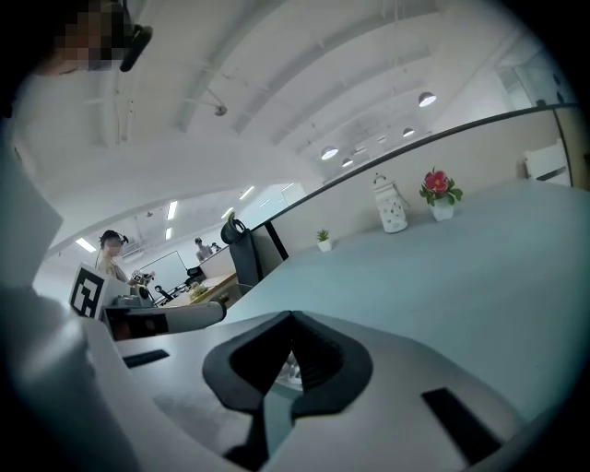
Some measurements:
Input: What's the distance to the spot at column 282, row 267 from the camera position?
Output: About 64.2 centimeters
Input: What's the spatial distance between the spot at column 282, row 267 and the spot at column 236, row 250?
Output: About 47.6 centimeters
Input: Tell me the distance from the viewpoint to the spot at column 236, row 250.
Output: About 95.0 centimeters
